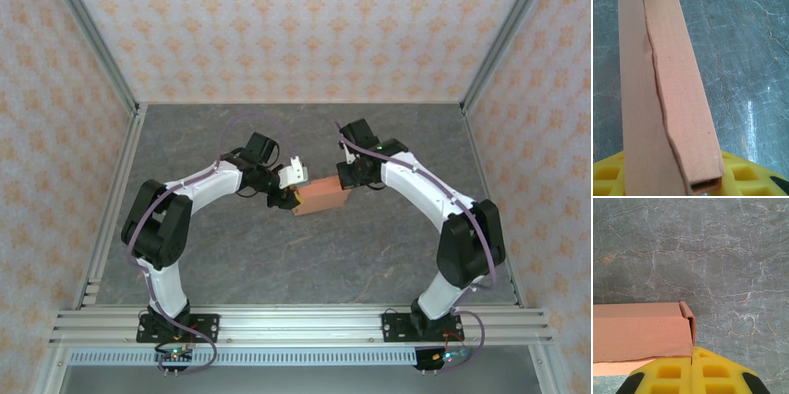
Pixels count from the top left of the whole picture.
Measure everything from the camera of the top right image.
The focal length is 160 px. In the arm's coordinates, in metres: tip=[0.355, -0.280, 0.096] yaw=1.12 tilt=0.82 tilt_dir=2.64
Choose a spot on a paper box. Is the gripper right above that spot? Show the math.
Paper box: at (665, 102)
Going straight down, the gripper lands at: (673, 157)
Gap right in the picture ≈ -0.004 m
Gap up in the picture ≈ 0.020 m
Picture right, in the arm's axes = (cos(yaw), sin(yaw)) = (cos(1.12), sin(1.12)) = (0.436, 0.900)
Picture up, in the arm's axes = (-sin(yaw), cos(yaw)) = (-0.900, 0.436)
Move = gap right × picture right + gap up × picture up = -0.004 × (0.436, 0.900) + 0.020 × (-0.900, 0.436) = (-0.020, 0.005) m
Goal = tip + move = (0.355, -0.280) + (-0.020, 0.005) = (0.335, -0.275) m
Distance to move = √((-0.020)² + 0.005²) = 0.021 m
Lined up (within 0.02 m)? 0.021 ≥ 0.02, so no
